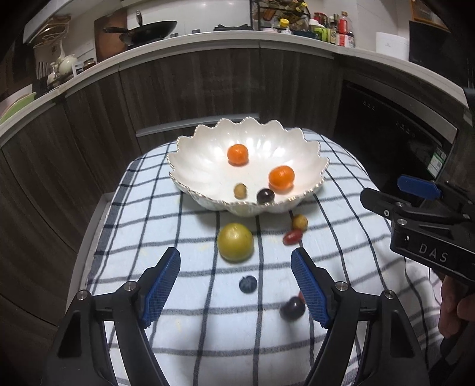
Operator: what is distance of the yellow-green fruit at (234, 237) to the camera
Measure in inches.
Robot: 9 in.
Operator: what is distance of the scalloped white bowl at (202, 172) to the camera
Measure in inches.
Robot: 14 in.
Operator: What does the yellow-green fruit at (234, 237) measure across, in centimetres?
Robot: 4 cm.
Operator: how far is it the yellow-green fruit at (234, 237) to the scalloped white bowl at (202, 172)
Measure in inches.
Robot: 7 in.
